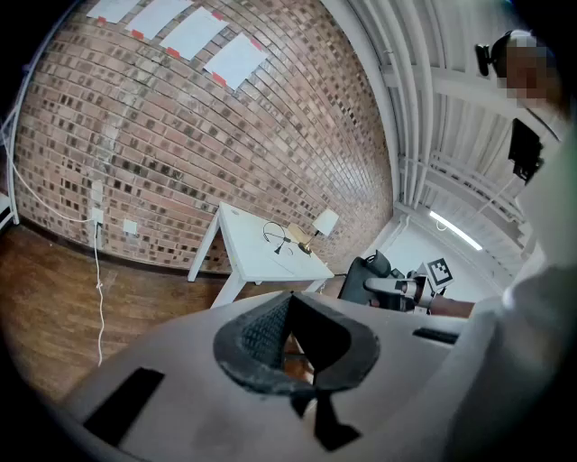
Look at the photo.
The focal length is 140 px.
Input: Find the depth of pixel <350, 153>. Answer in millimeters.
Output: 1209
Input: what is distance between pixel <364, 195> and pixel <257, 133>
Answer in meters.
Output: 1.712
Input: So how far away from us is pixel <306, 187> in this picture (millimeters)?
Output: 1163
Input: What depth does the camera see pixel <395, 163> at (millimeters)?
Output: 1859
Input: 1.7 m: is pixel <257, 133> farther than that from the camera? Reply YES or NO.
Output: NO
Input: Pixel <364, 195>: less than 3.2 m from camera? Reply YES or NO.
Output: YES
